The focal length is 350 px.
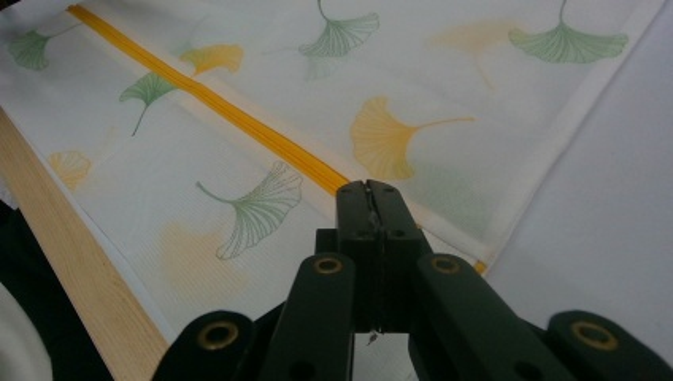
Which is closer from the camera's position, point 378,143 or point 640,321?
point 640,321

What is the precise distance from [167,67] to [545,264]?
0.257 meters

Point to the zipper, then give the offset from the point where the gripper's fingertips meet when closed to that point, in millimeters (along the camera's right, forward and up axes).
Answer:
(238, 119), offset (-66, 91, 48)

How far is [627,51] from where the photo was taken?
0.579 feet

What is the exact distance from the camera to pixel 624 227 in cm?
13.4

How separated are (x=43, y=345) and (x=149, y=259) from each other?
16.1cm

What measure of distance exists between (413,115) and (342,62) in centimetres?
6.2

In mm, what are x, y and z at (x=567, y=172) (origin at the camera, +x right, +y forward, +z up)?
(101, 150, 8)

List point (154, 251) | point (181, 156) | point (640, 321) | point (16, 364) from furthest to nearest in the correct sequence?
point (16, 364) → point (181, 156) → point (154, 251) → point (640, 321)

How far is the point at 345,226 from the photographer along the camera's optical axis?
8.2cm

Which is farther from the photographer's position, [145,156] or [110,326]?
[145,156]

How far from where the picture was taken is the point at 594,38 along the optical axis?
185 mm

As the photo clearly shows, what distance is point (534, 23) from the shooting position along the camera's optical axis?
7.84 inches

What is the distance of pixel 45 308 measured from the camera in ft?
0.823

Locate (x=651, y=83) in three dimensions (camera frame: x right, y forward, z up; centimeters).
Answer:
(15.2, 16.5, 5.1)

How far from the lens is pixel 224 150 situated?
0.632 ft

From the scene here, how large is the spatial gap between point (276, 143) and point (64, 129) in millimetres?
157

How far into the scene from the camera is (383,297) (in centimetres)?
7.6
